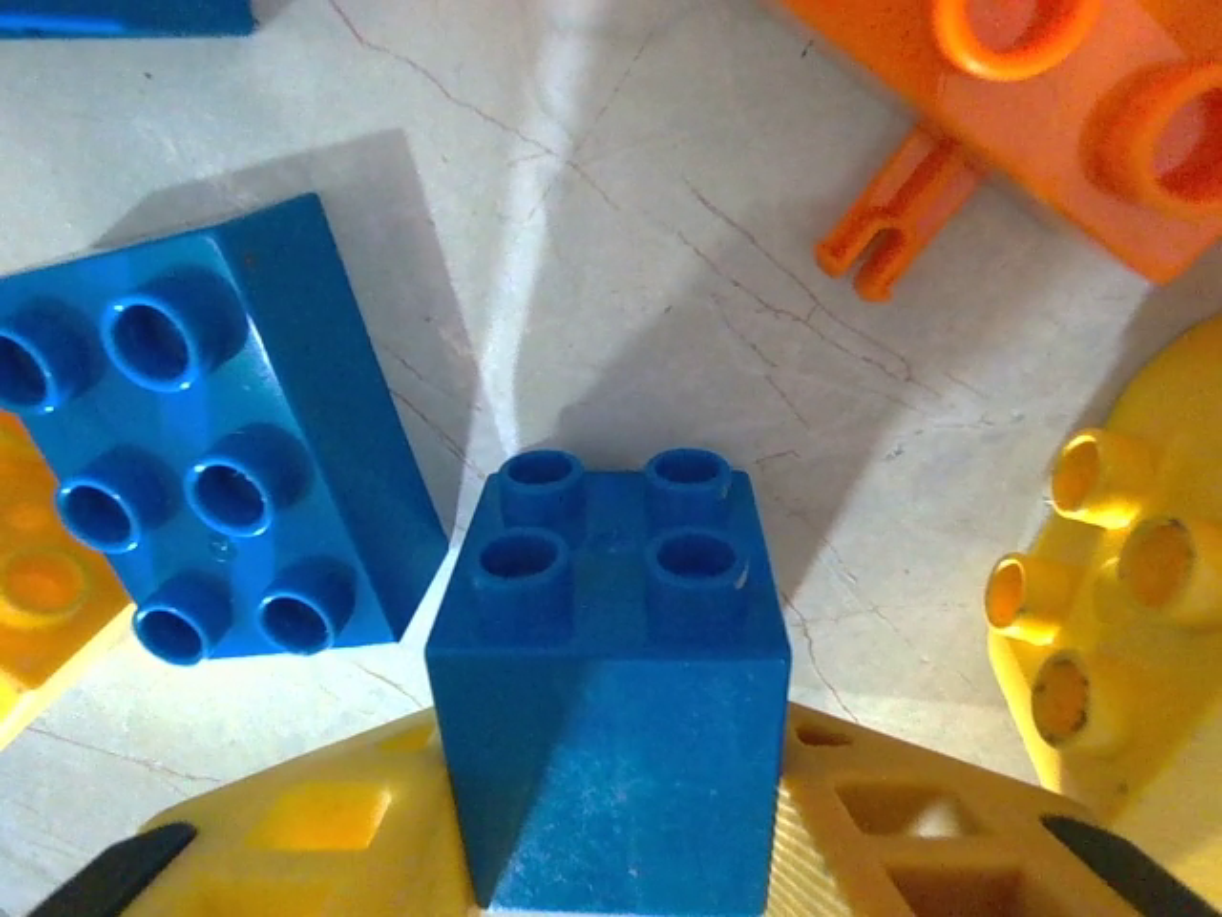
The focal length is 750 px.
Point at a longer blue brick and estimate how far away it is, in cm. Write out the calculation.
Pixel: (210, 449)
Opposite edges: (137, 245), (290, 654)
Span in pixels = sqrt((290 - 137)**2 + (654 - 245)**2) = 437 px
Physical span ~ 4.4 cm
Distance = focal length * physical span / span in pixels = 750 * 4.4 / 437 = 7.6 cm
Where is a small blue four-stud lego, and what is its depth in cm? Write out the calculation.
Pixel: (611, 650)
Opposite edges: (430, 682), (789, 682)
Span in pixels = 789 - 430 = 359 px
Physical span ~ 3.2 cm
Distance = focal length * physical span / span in pixels = 750 * 3.2 / 359 = 6.7 cm
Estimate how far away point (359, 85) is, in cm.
7.5
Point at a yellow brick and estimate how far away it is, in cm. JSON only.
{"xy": [1127, 575], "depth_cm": 6.7}
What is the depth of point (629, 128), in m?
0.074
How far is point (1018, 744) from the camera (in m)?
0.104
